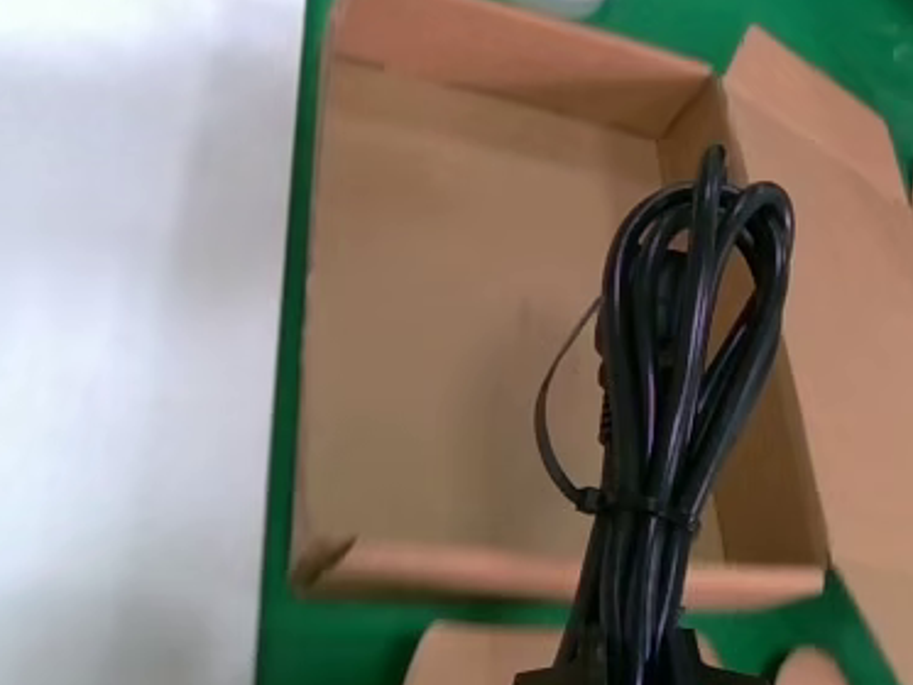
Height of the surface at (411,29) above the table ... 0.027 m
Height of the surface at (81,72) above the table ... 0.000 m
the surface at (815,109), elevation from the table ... 0.033 m
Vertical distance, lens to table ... 0.319 m
